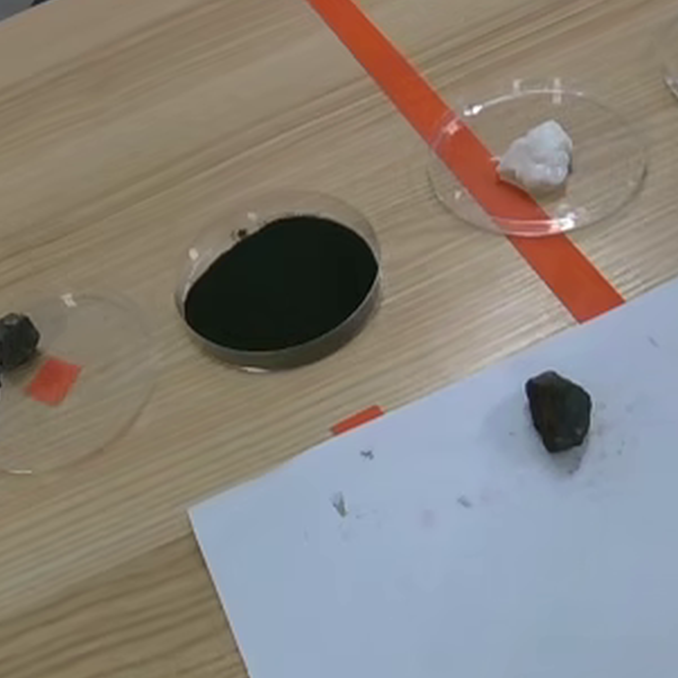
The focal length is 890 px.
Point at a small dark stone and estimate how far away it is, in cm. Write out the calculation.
Location: (559, 406)
Edges: (549, 373), (573, 446)
Size in pixels = √((573 − 549)² + (446 − 373)²) = 77 px
Actual size ≈ 2.6 cm
Depth = focal length × actual size ÷ size in pixels = 890 × 2.6 ÷ 77 = 30.1 cm
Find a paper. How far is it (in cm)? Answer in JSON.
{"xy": [525, 661], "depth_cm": 26.7}
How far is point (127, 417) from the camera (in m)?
0.356
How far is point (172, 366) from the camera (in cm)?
36.7
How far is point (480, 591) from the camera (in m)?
0.282
